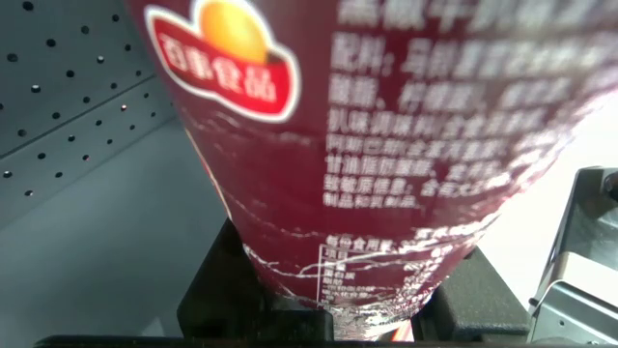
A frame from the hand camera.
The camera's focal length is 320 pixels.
depth reading for the point at x=573, y=314: 15.7 in
depth offset the point at x=602, y=229 relative to the point at x=575, y=311: 2.4 in
depth reading for the point at x=586, y=269: 16.3 in
